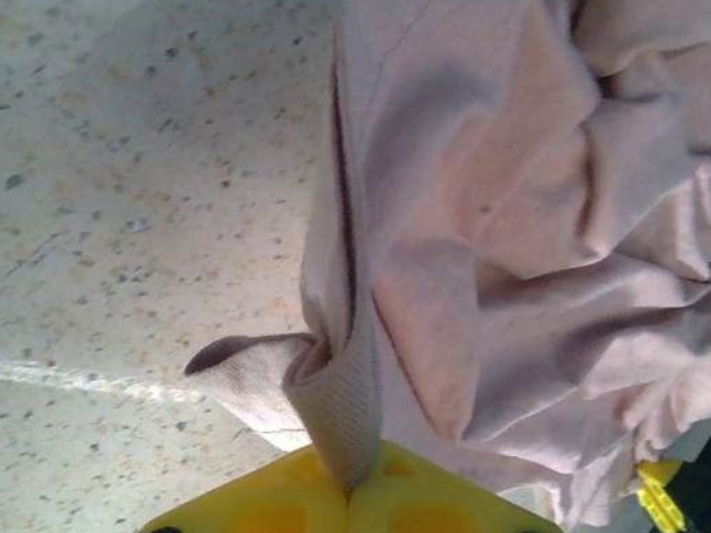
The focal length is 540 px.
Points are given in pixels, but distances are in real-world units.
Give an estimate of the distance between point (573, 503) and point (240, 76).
About 42.1cm.
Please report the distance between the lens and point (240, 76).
Its depth is about 14.6cm.
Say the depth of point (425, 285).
18.9cm, roughly.
